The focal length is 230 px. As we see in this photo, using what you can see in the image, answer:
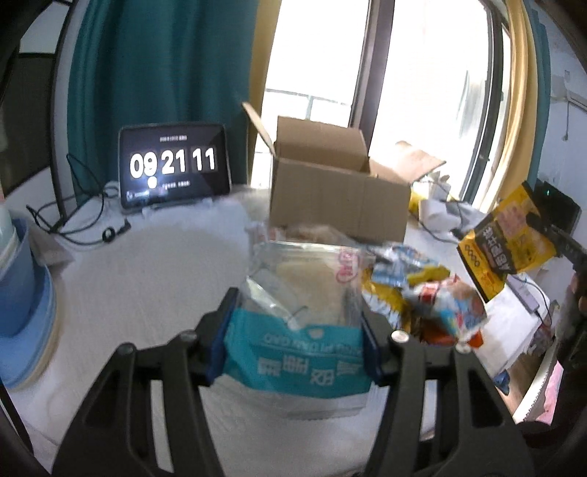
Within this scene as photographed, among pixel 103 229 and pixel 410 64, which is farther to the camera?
pixel 410 64

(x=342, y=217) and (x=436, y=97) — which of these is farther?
(x=436, y=97)

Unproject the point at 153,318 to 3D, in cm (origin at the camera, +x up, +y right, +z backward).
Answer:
(-9.1, -15.5, -20.5)

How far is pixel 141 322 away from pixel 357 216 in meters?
0.362

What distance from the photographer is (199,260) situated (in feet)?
0.999

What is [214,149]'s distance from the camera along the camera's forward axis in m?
0.453

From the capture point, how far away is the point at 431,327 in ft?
0.669

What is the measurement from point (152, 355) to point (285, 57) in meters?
2.157

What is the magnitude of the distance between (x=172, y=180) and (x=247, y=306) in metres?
0.406

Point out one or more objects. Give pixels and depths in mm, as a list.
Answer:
- white cloth-covered tabletop [146, 271]: 260 mm

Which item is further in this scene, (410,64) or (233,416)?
(410,64)

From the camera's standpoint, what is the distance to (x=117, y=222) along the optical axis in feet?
1.078

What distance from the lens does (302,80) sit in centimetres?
166.7

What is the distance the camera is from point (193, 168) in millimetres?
428

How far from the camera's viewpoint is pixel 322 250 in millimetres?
114

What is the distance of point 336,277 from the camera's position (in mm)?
108

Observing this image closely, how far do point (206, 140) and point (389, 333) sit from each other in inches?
19.56

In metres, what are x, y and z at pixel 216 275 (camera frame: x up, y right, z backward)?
(-0.051, -0.101, -0.286)
